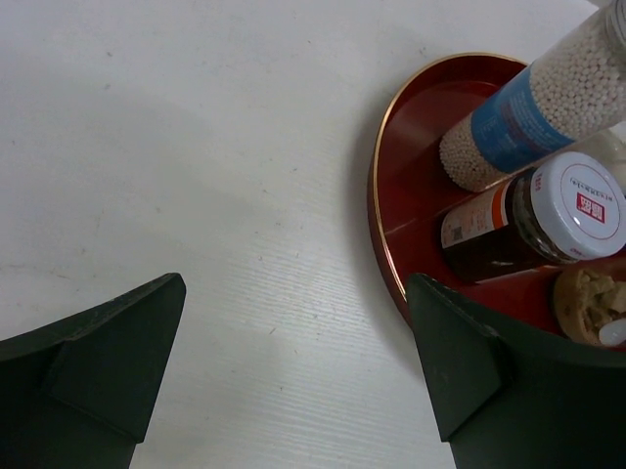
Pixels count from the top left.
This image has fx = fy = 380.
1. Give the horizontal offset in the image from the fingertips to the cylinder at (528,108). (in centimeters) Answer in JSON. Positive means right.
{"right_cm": 14.0}
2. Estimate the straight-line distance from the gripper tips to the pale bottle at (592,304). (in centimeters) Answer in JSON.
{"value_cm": 26.7}
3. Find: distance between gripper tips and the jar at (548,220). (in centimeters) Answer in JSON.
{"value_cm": 14.5}
